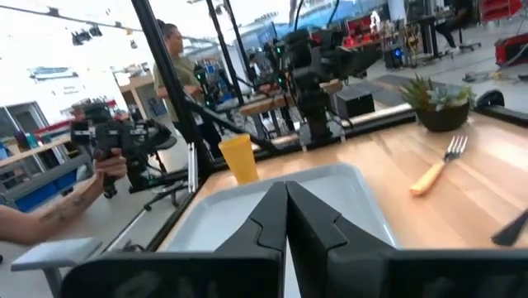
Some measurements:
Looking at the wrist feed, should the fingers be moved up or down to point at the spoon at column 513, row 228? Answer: down
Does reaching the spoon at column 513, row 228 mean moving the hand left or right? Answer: right
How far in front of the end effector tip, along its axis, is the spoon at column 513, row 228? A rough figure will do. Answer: 17 cm
